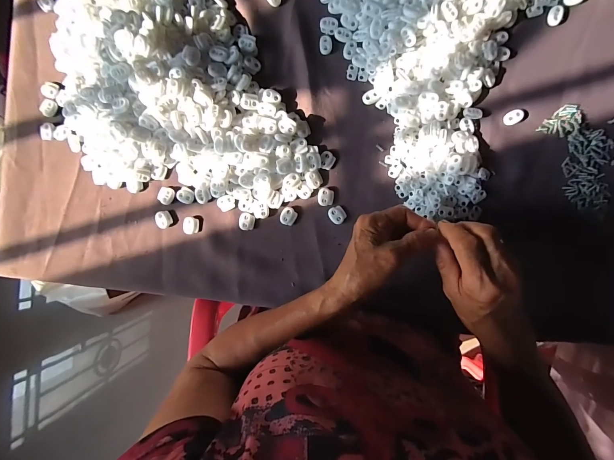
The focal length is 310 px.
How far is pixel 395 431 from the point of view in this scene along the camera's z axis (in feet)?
0.727

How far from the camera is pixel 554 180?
1.229 ft

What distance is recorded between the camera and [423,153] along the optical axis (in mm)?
378

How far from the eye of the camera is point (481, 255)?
0.874 feet

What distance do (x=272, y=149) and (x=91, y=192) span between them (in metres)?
0.254

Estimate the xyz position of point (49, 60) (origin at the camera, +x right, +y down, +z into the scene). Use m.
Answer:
(-0.341, -0.225, 0.420)

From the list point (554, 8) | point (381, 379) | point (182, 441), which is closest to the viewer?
point (182, 441)

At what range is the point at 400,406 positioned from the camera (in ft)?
0.785

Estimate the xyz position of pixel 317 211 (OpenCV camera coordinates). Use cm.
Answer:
(1.4, -2.4, 39.5)

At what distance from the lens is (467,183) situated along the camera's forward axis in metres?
0.374

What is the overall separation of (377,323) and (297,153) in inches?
8.92

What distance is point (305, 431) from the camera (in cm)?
21.4

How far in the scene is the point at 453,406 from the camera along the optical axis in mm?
246

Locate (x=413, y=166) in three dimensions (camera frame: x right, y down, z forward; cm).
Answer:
(13.1, -7.8, 38.1)

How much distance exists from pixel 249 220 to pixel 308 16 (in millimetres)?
265

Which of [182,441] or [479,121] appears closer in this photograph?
[182,441]

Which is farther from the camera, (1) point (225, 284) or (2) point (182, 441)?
(1) point (225, 284)

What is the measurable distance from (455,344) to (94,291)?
94.0 centimetres

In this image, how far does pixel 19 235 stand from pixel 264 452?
45.1 centimetres

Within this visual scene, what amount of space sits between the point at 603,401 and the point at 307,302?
56.8 centimetres

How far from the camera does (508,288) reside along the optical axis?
25.8 cm

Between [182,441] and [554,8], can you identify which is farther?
[554,8]

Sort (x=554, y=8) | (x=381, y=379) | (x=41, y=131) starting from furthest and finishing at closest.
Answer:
(x=41, y=131), (x=554, y=8), (x=381, y=379)
